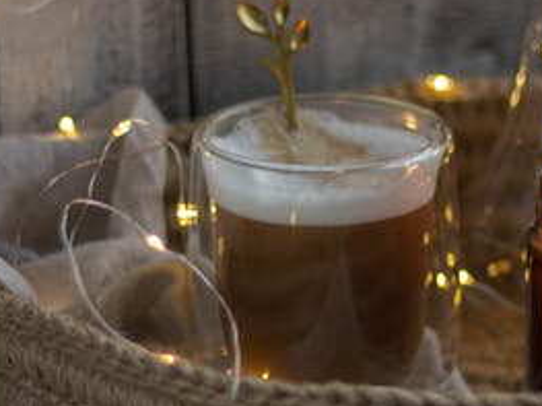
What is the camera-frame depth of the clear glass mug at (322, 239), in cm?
78.2
